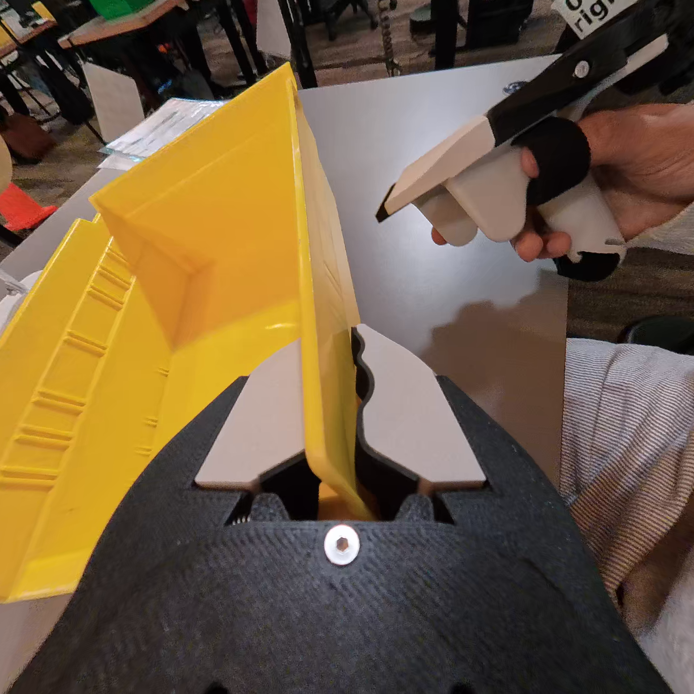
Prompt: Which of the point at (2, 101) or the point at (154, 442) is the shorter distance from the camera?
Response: The point at (154, 442).

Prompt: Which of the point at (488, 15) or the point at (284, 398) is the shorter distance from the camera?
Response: The point at (284, 398).

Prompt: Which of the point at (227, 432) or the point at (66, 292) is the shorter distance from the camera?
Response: The point at (227, 432).

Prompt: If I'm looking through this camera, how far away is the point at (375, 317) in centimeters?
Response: About 24.8 cm.

